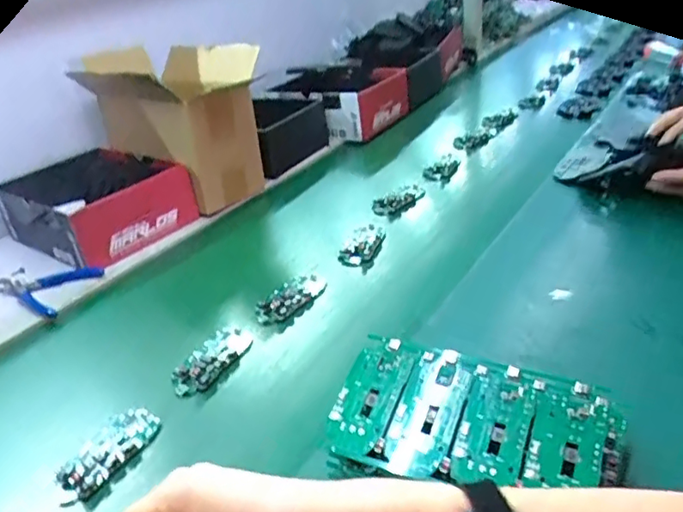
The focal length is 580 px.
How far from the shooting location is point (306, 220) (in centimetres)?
92.3

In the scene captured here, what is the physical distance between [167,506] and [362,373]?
21.0 centimetres

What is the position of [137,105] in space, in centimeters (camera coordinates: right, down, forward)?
(-28.1, -20.8, 80.3)

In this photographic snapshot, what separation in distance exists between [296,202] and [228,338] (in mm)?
401

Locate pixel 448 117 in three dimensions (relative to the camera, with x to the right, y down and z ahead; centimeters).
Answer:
(25.1, -32.4, 135.8)

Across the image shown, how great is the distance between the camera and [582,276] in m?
0.815

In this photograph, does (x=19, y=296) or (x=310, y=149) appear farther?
(x=310, y=149)

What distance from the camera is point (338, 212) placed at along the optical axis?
94.5cm

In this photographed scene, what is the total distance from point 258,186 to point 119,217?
0.230 m

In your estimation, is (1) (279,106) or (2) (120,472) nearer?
(2) (120,472)

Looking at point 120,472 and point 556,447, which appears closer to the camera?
point 556,447

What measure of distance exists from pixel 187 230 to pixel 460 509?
640mm

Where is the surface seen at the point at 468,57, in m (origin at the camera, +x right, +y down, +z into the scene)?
(0.286, -0.446, 1.310)

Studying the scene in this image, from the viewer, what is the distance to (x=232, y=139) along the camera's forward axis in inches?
33.28

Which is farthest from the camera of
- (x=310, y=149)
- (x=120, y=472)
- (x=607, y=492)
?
(x=310, y=149)

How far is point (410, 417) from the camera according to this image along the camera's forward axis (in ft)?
1.421

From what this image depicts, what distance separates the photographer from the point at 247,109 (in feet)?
2.768

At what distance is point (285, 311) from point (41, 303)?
0.302m

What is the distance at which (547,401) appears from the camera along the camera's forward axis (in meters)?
0.421

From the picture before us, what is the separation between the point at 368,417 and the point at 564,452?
0.460ft

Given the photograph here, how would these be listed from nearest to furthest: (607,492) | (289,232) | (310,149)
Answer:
(607,492) < (289,232) < (310,149)

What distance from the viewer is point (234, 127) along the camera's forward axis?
0.839 m

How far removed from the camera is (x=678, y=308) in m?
0.855
